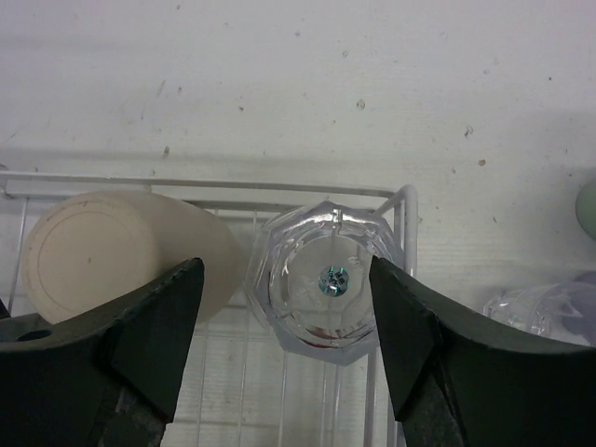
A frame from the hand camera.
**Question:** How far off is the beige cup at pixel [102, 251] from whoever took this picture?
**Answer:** Approx. 12.9 cm

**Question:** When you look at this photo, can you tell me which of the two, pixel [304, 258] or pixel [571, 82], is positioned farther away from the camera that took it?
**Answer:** Pixel [571, 82]

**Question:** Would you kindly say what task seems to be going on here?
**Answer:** The gripper seems to be placing a clear glass into a wire rack or picking it up from there.

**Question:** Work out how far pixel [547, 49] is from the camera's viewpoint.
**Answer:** Approx. 30.0 cm

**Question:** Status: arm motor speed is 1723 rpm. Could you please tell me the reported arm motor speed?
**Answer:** It is 1723 rpm.

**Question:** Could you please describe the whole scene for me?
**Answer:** Two dark gripper fingers reach in from the bottom of the view, on either side of a clear, faceted glass in a wire rack. A beige cup-like object lies on its side in the rack to the left. The rack is on a pale, speckled surface, with another clear glass-like object and part of a green object at the right edge.

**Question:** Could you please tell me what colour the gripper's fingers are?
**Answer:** The gripper's fingers are black.

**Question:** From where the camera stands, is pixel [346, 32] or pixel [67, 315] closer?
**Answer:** Pixel [67, 315]

